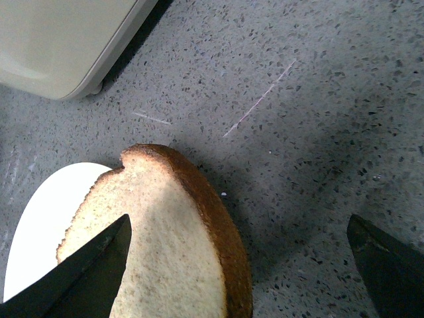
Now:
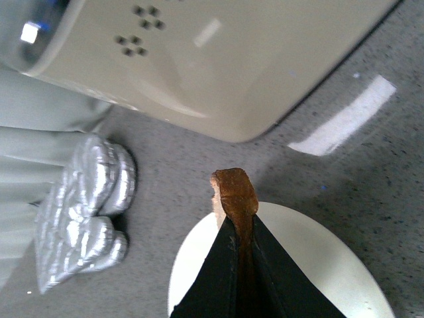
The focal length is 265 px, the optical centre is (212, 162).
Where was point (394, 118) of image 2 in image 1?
[208, 58]
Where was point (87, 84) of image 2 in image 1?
out of view
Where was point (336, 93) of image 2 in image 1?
[163, 38]
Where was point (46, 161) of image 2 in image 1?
out of view
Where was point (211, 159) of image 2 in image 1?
[60, 127]
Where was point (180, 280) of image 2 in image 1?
[17, 267]
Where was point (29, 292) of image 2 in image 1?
out of view
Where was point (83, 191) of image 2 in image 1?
out of view
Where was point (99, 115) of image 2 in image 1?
out of view
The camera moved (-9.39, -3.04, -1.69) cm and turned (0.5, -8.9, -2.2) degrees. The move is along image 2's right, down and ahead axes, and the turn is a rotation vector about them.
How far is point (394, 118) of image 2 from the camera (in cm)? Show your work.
In image 1: (208, 58)
Lens distortion: small
With the camera's turn undone = (208, 58) rotated by (-0.5, 8.9, 2.2) degrees = (253, 60)
Shift in x = 253 - 394 = -141 px
Pixels from centre = 253 - 212 = 41 px
Depth = (focal length * move right - pixels from centre * move ahead) / shift = (265 * (-9.39) - 41 * (-1.69)) / (-141) = (-2488.35 - (-69.29)) / (-141) = -2419.06 / (-141) = 17.2 cm
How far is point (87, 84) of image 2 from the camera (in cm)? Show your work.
In image 1: out of view, so can't triangulate
Estimated depth ≈ 12.0 cm
